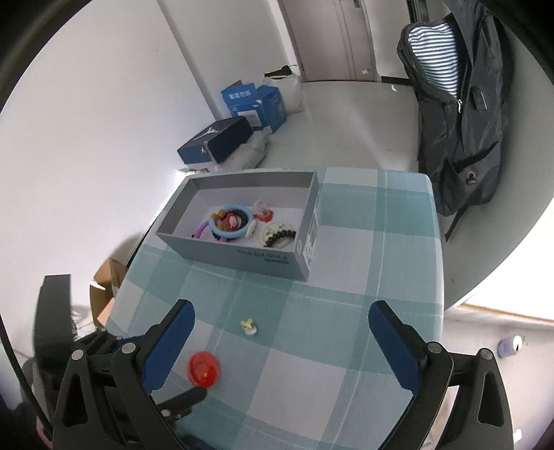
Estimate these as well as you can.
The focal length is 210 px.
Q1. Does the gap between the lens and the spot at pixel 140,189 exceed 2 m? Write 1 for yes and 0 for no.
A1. 0

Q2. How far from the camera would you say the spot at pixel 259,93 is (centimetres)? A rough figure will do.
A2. 110 cm

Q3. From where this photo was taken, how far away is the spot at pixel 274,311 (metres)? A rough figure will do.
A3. 0.21 m

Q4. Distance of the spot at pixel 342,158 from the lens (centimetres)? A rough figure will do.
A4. 99 cm

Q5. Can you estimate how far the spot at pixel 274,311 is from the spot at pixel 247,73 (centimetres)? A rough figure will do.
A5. 177 cm

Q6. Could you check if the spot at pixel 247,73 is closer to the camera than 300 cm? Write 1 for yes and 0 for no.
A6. 1

